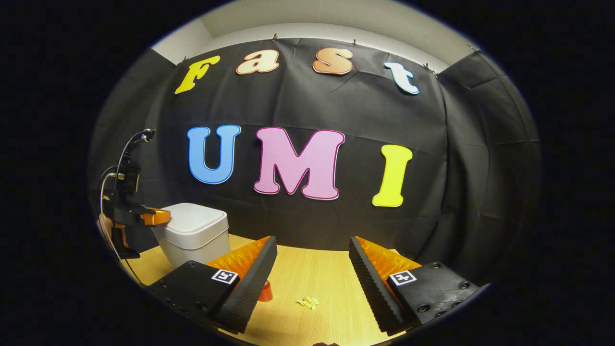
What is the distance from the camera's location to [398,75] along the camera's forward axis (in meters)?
0.53

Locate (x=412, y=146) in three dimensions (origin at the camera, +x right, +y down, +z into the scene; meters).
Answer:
(0.461, -0.165, 0.571)

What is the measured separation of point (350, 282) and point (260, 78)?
1071mm

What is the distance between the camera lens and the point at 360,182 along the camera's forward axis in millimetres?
596

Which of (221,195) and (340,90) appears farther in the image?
(221,195)

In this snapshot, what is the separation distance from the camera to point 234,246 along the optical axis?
60.9cm

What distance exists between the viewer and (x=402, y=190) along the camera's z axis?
602 millimetres

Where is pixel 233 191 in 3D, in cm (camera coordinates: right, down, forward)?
(-34.4, 6.7, 61.8)

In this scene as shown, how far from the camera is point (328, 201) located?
613mm

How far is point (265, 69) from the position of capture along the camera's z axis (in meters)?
0.55

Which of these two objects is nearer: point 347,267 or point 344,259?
point 347,267

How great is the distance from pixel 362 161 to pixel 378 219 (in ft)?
1.02

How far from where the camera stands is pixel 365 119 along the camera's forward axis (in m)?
0.56

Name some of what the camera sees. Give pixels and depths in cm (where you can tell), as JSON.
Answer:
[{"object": "red pop can", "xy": [265, 291]}, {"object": "crumpled paper", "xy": [308, 302]}, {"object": "wooden counter", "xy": [327, 268], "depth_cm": 53.3}, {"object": "bin", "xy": [194, 233], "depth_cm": 24.3}]

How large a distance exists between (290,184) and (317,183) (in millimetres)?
106

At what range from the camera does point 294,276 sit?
0.46 meters

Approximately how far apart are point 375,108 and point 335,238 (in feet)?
2.25

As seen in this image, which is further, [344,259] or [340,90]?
[344,259]
